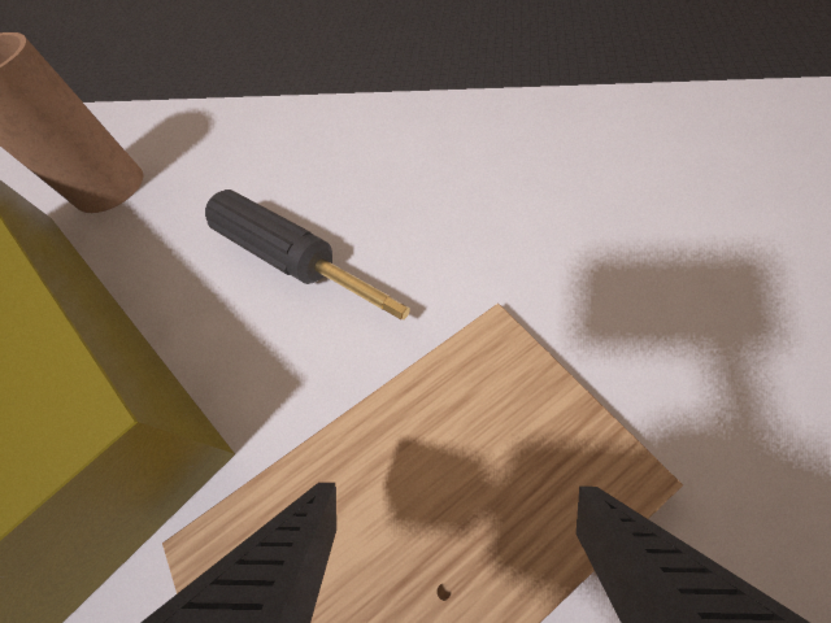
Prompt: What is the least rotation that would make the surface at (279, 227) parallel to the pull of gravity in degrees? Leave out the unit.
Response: 82

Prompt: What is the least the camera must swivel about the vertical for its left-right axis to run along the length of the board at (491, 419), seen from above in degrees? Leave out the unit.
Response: 36

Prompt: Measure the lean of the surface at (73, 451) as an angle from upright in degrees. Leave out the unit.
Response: 90

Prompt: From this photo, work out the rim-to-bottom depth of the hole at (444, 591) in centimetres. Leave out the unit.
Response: 0.4

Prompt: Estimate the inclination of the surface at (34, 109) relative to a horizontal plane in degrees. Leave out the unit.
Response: 89

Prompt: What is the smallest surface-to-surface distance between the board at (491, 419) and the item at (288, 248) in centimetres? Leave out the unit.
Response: 1.8

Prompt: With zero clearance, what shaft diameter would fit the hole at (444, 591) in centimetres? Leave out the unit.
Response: 0.4

